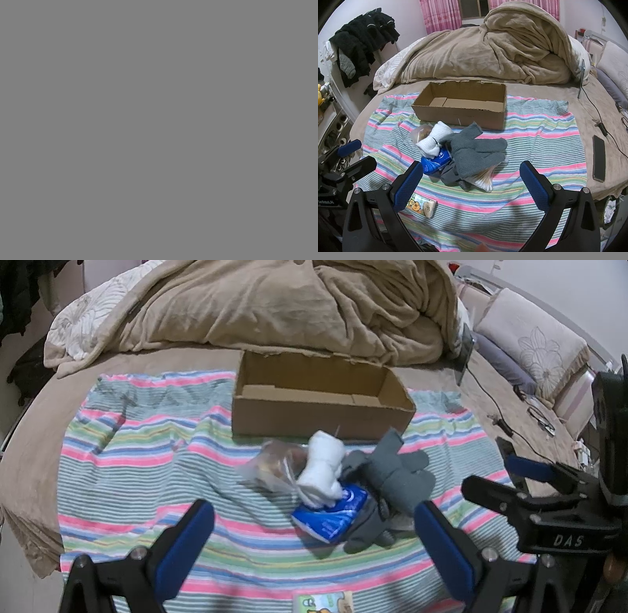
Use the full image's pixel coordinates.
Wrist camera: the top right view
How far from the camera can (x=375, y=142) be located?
33.5 centimetres

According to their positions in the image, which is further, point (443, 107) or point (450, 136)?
point (443, 107)

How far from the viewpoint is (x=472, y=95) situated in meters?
0.37

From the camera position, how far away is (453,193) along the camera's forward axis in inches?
9.47

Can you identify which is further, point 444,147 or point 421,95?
point 421,95

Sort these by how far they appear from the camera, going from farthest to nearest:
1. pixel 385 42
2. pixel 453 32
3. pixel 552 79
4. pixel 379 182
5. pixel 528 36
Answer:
pixel 385 42, pixel 453 32, pixel 552 79, pixel 528 36, pixel 379 182

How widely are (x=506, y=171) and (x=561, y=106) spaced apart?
287 mm

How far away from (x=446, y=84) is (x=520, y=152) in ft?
0.98

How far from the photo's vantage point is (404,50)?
1.986 feet

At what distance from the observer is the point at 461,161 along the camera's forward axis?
0.671ft

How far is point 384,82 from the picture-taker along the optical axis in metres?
0.63

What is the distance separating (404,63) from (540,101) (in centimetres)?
73.4

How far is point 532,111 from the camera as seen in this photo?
1.121 feet

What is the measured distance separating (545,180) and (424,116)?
1.089 feet

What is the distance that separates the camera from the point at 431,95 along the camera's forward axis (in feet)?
1.30

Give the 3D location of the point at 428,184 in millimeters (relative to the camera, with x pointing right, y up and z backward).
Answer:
(-105, -142, -259)

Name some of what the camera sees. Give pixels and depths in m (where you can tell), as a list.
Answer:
- black phone (599,158)
- cotton swab pack (484,178): 0.219 m
- rolled white cloth (434,139): 0.252 m
- striped cloth (541,147): 0.246 m
- blue tissue pack (436,161): 0.238 m
- small cartoon tissue pack (421,205): 0.210 m

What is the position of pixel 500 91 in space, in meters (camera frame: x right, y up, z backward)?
(0.087, 0.106, -0.336)
